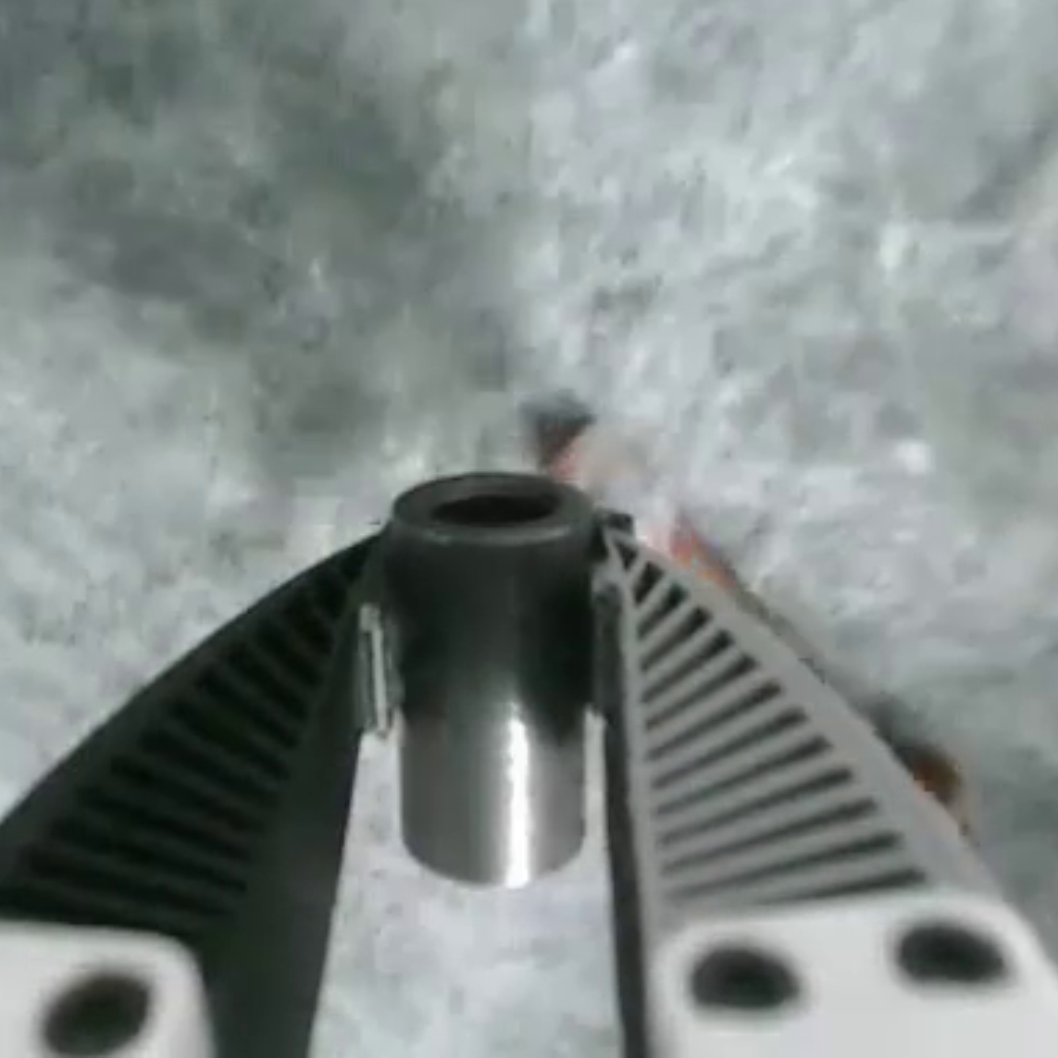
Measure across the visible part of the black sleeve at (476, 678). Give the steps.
True span ~ 3.8 cm
Endpoints: (473, 883), (480, 473)
Apparent span = sqrt((480 - 473)**2 + (883 - 473)**2) = 410 px
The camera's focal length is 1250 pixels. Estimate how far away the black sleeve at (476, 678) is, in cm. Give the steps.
Distance = focal length * true span / apparent span = 1250 * 3.8 / 410 = 11.6 cm
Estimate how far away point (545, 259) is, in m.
0.143
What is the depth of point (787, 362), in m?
0.146
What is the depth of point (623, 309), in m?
0.144
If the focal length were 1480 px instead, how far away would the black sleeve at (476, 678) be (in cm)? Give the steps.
Distance = focal length * true span / apparent span = 1480 * 3.8 / 410 = 13.7 cm
